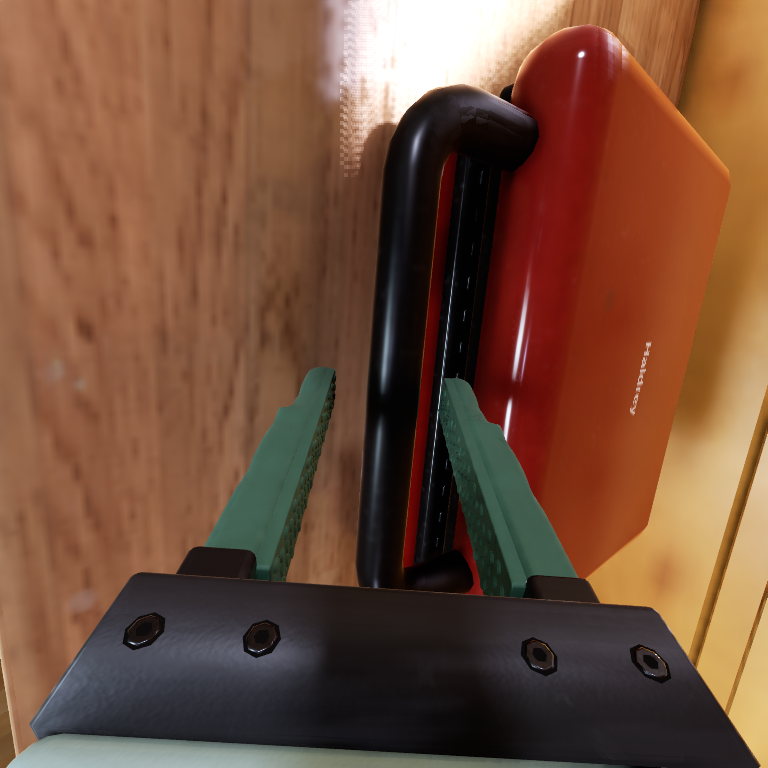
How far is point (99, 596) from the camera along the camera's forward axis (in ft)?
0.608

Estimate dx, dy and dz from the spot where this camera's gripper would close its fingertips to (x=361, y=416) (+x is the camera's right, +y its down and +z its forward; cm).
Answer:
(-1.7, 1.9, 9.4)

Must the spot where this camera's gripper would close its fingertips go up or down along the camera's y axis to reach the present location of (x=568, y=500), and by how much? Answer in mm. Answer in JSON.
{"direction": "down", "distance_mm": 60}

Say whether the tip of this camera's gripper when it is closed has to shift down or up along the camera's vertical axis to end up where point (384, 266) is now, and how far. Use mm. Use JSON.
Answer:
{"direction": "up", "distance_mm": 46}

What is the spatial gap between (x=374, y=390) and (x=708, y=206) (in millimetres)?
259

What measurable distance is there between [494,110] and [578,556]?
0.784 feet

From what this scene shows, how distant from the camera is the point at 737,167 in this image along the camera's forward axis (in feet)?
1.411

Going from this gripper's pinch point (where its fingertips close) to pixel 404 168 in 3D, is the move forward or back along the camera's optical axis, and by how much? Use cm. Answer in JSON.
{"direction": "back", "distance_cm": 3.6}

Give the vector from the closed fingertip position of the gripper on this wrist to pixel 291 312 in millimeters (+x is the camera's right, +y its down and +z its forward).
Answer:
(-53, -42, 47)

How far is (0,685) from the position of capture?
926mm

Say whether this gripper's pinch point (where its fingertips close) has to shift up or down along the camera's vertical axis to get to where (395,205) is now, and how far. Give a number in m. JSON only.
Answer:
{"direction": "up", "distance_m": 0.065}

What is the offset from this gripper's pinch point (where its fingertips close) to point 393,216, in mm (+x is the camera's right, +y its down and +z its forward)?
(2, -62, -31)

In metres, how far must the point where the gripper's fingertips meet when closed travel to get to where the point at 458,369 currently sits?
0.075

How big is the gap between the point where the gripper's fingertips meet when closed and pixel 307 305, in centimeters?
8.4

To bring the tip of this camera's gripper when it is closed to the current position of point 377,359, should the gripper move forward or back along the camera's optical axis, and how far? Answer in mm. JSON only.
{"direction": "back", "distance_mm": 19}

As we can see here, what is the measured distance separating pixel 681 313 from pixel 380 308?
23.2 cm

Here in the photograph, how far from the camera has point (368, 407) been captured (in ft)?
0.513

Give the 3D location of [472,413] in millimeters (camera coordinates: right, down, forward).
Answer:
(31, 10, 136)

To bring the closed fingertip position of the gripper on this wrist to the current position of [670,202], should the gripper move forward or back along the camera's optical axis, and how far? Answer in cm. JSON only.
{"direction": "forward", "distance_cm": 4.0}

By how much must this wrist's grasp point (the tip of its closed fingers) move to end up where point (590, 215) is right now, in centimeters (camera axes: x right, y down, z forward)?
(8.4, -7.3, -0.7)
